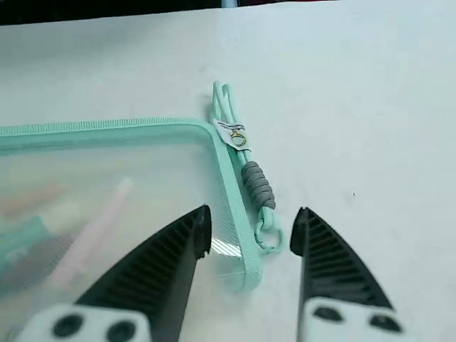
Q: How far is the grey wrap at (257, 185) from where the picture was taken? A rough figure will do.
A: Roughly 21 centimetres.
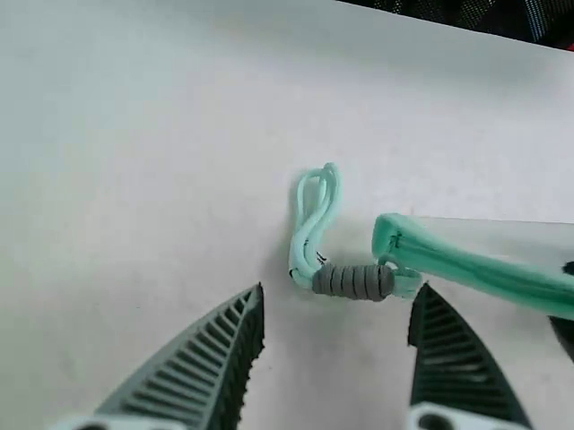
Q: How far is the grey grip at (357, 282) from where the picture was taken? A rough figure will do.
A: Roughly 18 centimetres.
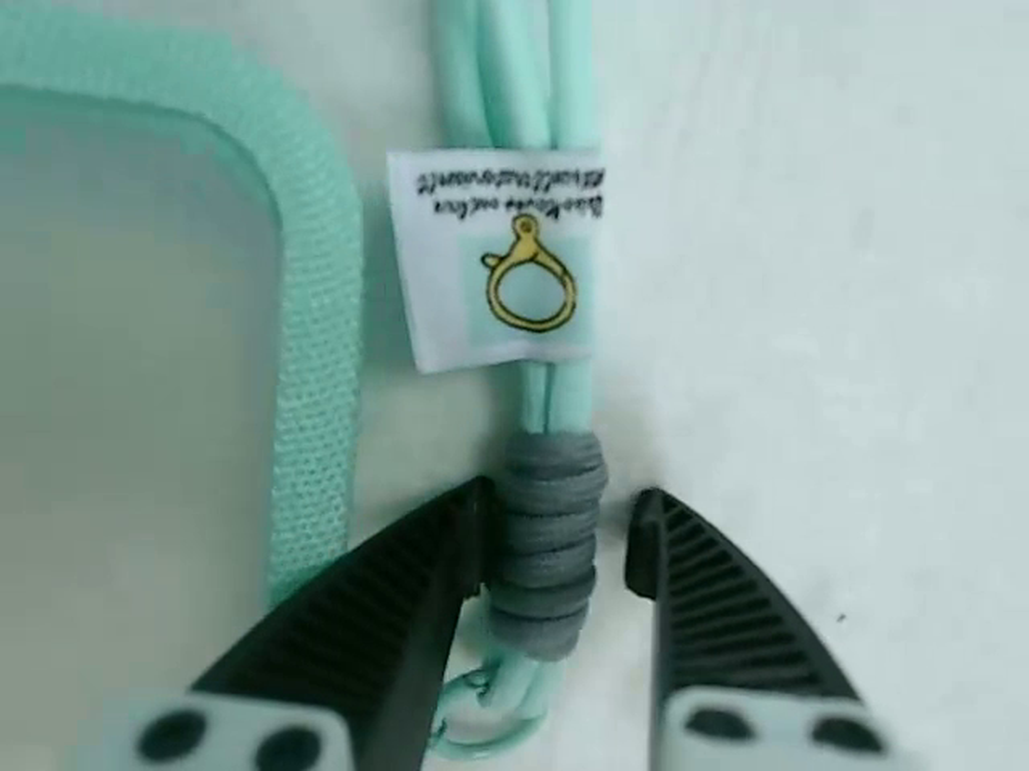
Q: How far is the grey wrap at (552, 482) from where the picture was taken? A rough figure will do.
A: Roughly 12 centimetres.
